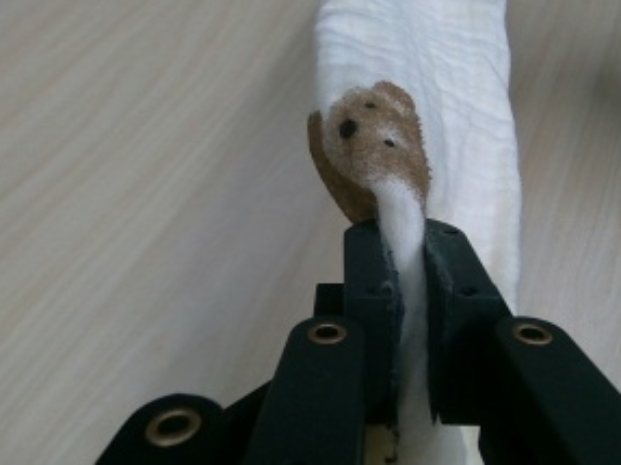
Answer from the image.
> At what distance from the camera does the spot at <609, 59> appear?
0.315 meters
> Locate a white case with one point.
Not found
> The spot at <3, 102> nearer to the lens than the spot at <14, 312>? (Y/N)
N
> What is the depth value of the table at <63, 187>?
0.256 meters
